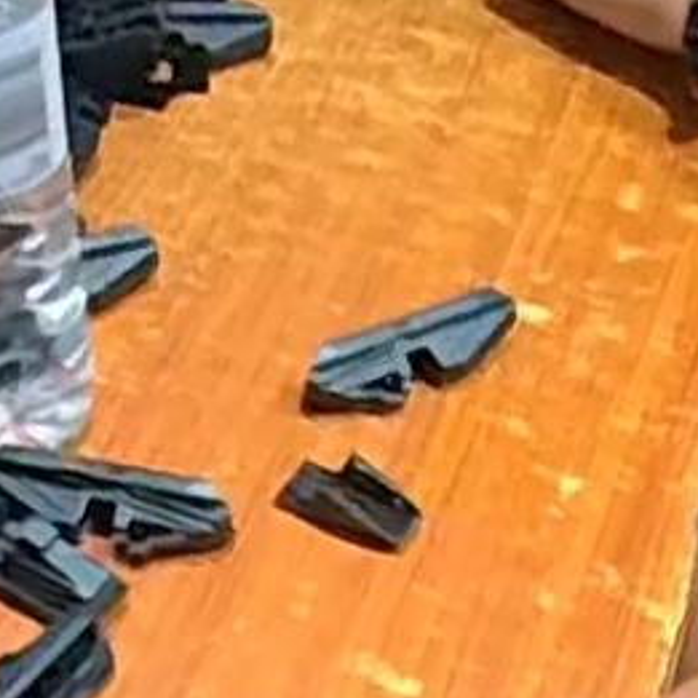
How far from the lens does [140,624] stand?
487 mm

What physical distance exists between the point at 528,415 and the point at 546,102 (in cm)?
16.9

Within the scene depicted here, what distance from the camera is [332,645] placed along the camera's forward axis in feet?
1.591

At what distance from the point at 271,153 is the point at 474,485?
176 mm

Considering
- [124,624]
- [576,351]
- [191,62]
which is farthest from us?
[191,62]

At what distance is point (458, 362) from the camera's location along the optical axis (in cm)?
56.3

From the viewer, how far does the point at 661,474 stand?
0.538 meters

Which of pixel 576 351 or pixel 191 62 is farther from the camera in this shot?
pixel 191 62

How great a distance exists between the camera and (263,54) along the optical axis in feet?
2.279

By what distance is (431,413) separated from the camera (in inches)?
21.86

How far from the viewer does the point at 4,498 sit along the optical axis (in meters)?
0.503

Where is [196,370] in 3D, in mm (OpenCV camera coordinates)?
(-49, 7, 568)

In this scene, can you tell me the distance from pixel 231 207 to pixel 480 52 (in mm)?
140

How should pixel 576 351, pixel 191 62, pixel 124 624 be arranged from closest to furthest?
1. pixel 124 624
2. pixel 576 351
3. pixel 191 62

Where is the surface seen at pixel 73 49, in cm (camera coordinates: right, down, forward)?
(-9.9, -10.7, 64.5)

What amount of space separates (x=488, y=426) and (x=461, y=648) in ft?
0.284

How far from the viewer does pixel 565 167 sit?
0.652 meters

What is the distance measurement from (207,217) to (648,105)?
0.587 feet

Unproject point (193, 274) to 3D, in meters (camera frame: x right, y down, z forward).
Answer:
(-0.052, -0.025, 0.602)

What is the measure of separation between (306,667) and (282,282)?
0.534 feet

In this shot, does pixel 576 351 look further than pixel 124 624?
Yes

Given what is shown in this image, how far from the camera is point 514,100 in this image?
26.71 inches
